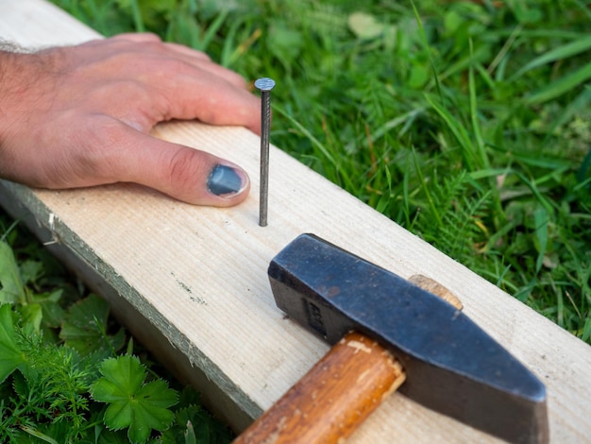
measured depth of the nail shaft @ 264,145 = 53 cm
range to pixel 573,300 = 63 cm
viewer distance to pixel 372,278 = 48 cm
greater camera distance (pixel 375,336, pixel 227,114) = pixel 227,114
true distance pixel 227,114 to the nail shaft @ 264,145 = 11 cm
pixel 372,278 distance from pixel 375,336 = 3 cm
